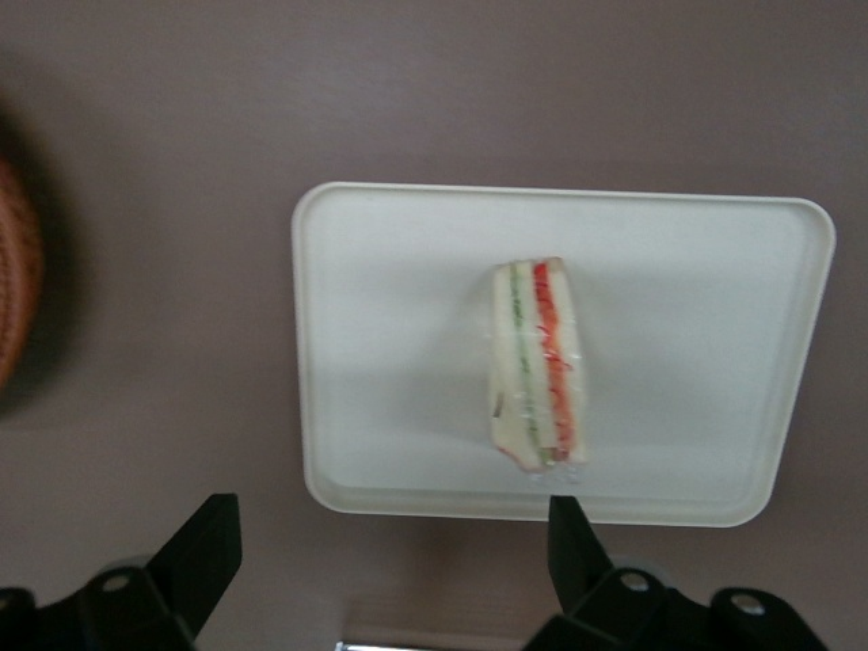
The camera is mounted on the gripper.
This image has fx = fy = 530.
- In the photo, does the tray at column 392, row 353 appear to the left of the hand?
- Yes
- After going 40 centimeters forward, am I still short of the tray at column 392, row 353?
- No
